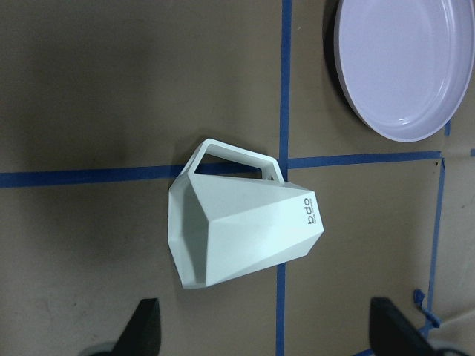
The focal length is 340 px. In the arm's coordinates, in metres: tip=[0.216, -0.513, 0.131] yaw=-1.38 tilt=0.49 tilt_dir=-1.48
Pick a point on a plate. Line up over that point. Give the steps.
Plate: at (404, 51)
Going straight down, the gripper lands at: (212, 258)
Offset right in the picture ≈ 0.252 m
Offset up in the picture ≈ 0.158 m
Picture right, in the arm's axes = (cos(yaw), sin(yaw)) = (cos(-1.38), sin(-1.38)) = (0.190, -0.982)
Picture up, in the arm's axes = (-sin(yaw), cos(yaw)) = (0.982, 0.190)
Move = offset right · picture right + offset up · picture up = 0.252 · (0.190, -0.982) + 0.158 · (0.982, 0.190) = (0.203, -0.217) m
Target = tip + move = (0.216, -0.513) + (0.203, -0.217) = (0.419, -0.730) m
Distance to move = √(0.203² + (-0.217)²) = 0.297 m
Already lined up (within 0.02 m)? 0.297 ≥ 0.02, so no
